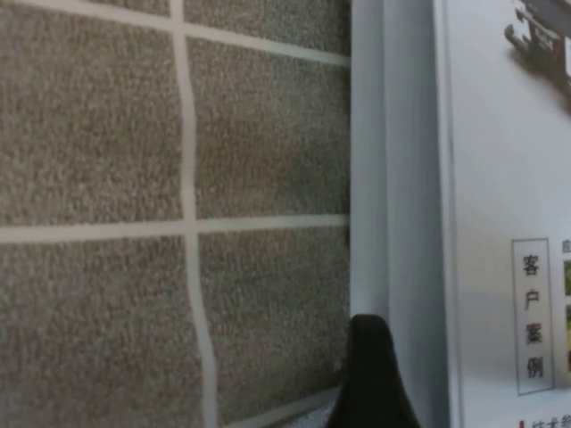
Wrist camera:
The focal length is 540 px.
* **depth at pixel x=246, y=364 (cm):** 12
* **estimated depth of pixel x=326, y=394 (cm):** 13
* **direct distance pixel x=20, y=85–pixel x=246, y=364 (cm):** 7
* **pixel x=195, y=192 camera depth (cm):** 12
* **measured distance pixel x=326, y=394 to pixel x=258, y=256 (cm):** 4
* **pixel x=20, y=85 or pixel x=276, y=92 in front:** pixel x=20, y=85
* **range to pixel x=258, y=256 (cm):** 13
